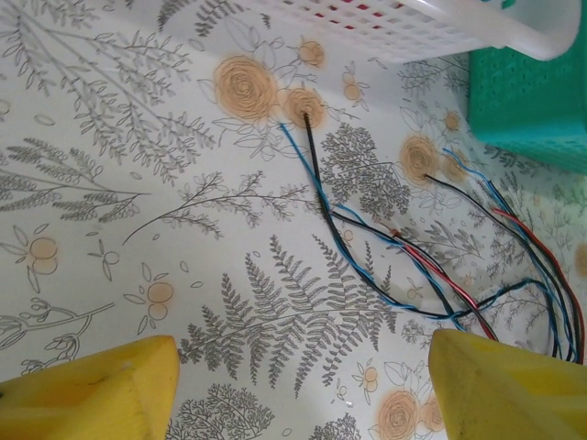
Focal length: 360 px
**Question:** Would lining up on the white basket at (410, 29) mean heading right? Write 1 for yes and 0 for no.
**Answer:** 1

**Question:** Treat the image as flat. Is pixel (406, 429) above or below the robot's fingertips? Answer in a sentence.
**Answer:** In the image, pixel (406, 429) is below the robot's fingertips.

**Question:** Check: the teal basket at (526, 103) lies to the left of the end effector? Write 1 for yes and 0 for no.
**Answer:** 0

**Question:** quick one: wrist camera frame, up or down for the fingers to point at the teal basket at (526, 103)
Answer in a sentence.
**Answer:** In the camera picture, the vertical way to aim at the teal basket at (526, 103) is up.

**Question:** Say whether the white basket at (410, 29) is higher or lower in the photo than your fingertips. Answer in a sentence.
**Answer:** In the photo, the white basket at (410, 29) appears higher than the fingertips.

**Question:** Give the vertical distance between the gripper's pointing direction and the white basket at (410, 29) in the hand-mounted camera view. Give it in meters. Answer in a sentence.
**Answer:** In the end effector's frame, the white basket at (410, 29)'s up/down displacement from the approach line is 0.081 metres up.

